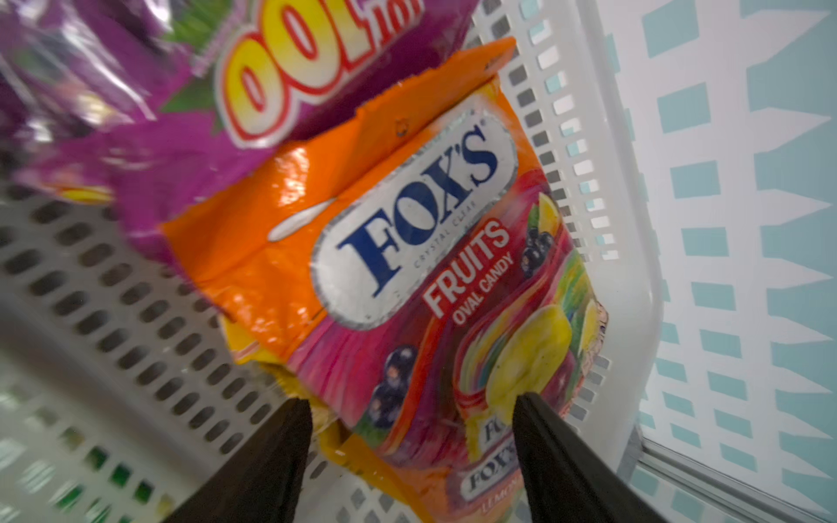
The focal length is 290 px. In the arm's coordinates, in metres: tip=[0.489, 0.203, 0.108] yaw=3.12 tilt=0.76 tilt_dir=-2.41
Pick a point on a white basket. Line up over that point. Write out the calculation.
White basket: pixel (123, 384)
Spot straight below the gripper: (407, 415)
Error right in the picture ≈ -0.086 m
Error up in the picture ≈ -0.001 m
Picture right, in the arm's axes = (cos(yaw), sin(yaw)) = (cos(3.12), sin(3.12)) = (-1.000, 0.022)
Picture up, in the arm's axes = (-sin(yaw), cos(yaw)) = (-0.022, -1.000)
Move = error right × picture right + error up × picture up = -0.086 × (-1.000, 0.022) + (-0.001) × (-0.022, -1.000) = (0.086, -0.001) m
Target = tip + move = (0.489, 0.203) + (0.086, -0.001) = (0.575, 0.202) m
Length of the move = √(0.086² + (-0.001)²) = 0.086 m
Lined up before moving (within 0.02 m)? 0.086 ≥ 0.02, so no
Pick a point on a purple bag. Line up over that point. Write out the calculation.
Purple bag: pixel (187, 84)
Spot straight below the gripper: (407, 415)
Error right in the picture ≈ -0.062 m
Error up in the picture ≈ 0.093 m
Picture right, in the arm's axes = (cos(yaw), sin(yaw)) = (cos(3.12), sin(3.12)) = (-1.000, 0.022)
Picture up, in the arm's axes = (-sin(yaw), cos(yaw)) = (-0.022, -1.000)
Move = error right × picture right + error up × picture up = -0.062 × (-1.000, 0.022) + 0.093 × (-0.022, -1.000) = (0.060, -0.094) m
Target = tip + move = (0.489, 0.203) + (0.060, -0.094) = (0.549, 0.109) m
Length of the move = √(0.060² + (-0.094)²) = 0.112 m
Lined up before moving (within 0.02 m)? 0.112 ≥ 0.02, so no
